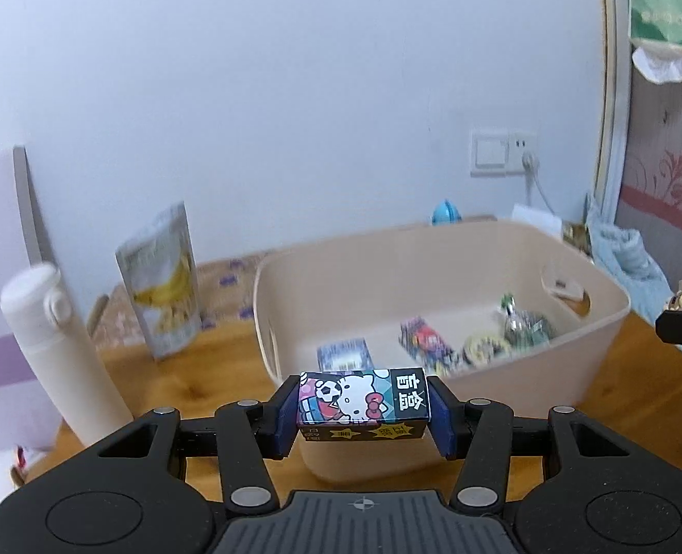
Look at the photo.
> Quick sanity check: the point at (384,204) more than 60 inches out from the camera?
nope
> Depth reading at the point at (345,123), in inches? Digits only.
23.5
> Under 4.6 inches from the camera, the point at (611,309)?
nope
